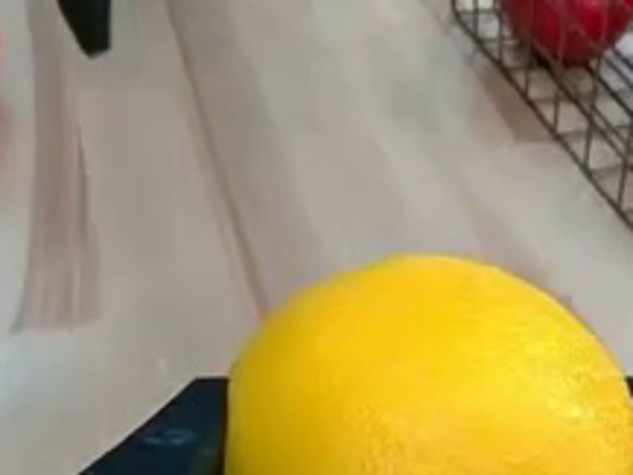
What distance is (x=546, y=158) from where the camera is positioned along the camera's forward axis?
0.44 m

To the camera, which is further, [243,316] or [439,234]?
[439,234]

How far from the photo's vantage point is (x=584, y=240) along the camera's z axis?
1.315 feet

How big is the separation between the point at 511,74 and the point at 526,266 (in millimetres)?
145

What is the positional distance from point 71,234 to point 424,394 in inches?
12.04

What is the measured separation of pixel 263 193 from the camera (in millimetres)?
402

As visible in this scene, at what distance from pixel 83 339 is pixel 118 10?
0.22m

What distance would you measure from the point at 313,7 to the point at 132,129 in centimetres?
14.7

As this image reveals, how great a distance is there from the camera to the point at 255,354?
9.8 centimetres

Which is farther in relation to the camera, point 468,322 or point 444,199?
point 444,199

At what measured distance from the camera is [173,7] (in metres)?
0.51

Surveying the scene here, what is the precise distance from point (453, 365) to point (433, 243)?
0.30 meters

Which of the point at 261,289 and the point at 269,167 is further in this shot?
the point at 269,167

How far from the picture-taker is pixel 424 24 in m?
0.52

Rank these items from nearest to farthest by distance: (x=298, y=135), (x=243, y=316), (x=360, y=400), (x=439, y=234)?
(x=360, y=400)
(x=243, y=316)
(x=439, y=234)
(x=298, y=135)

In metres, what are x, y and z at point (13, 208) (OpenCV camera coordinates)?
(-0.118, -0.011, 0.379)

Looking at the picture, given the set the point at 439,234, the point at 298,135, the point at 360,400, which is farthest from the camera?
the point at 298,135

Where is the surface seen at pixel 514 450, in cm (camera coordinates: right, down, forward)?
(1.7, 1.9, 8.2)

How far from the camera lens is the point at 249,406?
0.301 feet

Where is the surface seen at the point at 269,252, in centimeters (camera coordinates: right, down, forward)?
(-1.8, 0.6, 37.6)

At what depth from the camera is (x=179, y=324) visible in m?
0.34

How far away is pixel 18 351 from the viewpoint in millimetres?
327
